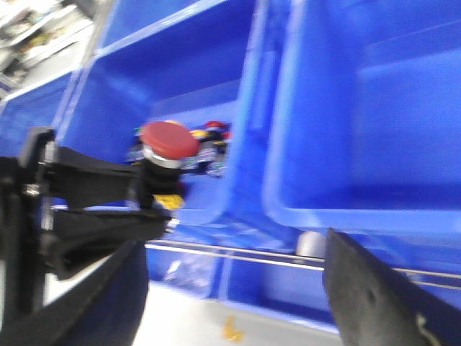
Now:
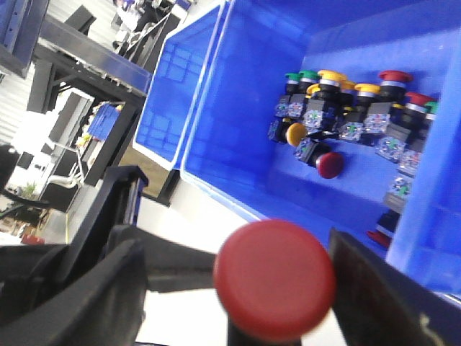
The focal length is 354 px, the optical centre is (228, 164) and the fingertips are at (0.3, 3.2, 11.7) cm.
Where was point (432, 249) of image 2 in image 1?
[242, 190]
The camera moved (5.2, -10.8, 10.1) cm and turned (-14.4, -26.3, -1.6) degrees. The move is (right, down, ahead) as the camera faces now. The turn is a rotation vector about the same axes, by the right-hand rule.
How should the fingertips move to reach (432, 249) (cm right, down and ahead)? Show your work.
Match in image 1: (242, 190)
Lens distortion: small
Without the rotation = (242, 190) rotated by (14.4, 26.3, 1.6) degrees = (424, 99)
Disparity in y = 99 - 249 = -150 px
Pixels from centre = 99 - 164 = -65 px
Depth = (focal length * move down - pixels from centre * move ahead) / disparity = (354 * (-10.8) - (-65) * 10.1) / (-150) = (-3823.2 - (-656.5)) / (-150) = -3166.7 / (-150) = 21.1 cm
Right of the camera ~ 12.0 cm
Down from the camera ~ 5.0 cm
Offset = (right, down, depth) - fingertips = (12.0, 5.0, 21.1) - (0.3, 3.2, 11.7) = (11.7, 1.8, 9.4) cm
Would the fingertips close on that exact spot? no
